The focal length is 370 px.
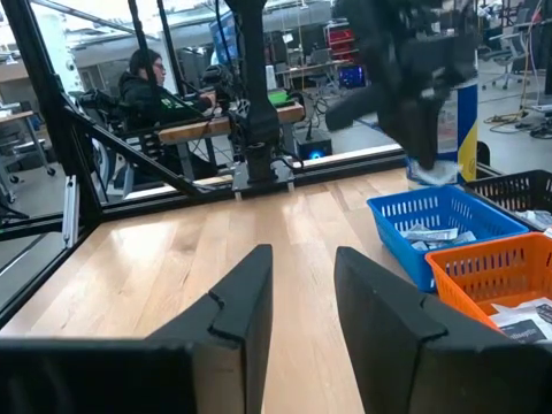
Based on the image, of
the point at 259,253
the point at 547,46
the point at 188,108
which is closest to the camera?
the point at 259,253

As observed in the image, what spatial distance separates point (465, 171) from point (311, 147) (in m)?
1.752

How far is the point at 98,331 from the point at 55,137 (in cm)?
38.8

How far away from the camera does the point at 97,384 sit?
3.3cm

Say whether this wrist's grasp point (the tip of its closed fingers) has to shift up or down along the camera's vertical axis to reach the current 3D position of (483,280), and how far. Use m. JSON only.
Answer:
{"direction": "down", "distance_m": 0.052}

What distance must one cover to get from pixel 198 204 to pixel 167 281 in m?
0.285

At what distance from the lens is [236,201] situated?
75.4 centimetres

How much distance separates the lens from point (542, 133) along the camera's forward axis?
10.094 feet

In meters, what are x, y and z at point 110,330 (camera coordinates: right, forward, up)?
(-0.186, 0.415, -0.139)

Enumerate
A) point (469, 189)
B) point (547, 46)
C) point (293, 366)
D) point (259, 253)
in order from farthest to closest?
point (547, 46) > point (469, 189) > point (293, 366) > point (259, 253)

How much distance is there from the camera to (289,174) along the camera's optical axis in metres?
0.754

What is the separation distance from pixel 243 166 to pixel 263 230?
234 mm

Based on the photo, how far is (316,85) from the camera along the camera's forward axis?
4.049 meters

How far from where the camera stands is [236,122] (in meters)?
0.718

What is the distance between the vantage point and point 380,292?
7.5 cm

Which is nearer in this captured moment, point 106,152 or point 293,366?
point 293,366

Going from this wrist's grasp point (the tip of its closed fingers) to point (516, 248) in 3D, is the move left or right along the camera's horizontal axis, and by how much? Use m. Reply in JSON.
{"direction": "right", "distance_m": 0.225}

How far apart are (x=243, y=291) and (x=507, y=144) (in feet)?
11.634

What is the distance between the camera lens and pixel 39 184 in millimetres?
3352

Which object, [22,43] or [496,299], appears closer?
[496,299]

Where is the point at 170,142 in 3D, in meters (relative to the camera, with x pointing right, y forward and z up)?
(-0.448, 1.578, 0.276)

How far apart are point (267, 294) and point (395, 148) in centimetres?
78.4

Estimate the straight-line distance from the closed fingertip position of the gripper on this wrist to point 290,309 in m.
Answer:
0.311

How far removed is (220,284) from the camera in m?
0.078

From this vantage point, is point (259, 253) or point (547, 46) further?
point (547, 46)

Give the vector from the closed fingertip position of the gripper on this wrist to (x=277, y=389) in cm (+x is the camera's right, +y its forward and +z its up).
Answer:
(-0.8, 20.0, -13.3)

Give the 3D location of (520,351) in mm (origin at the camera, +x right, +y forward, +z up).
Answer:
(26, 40, -15)
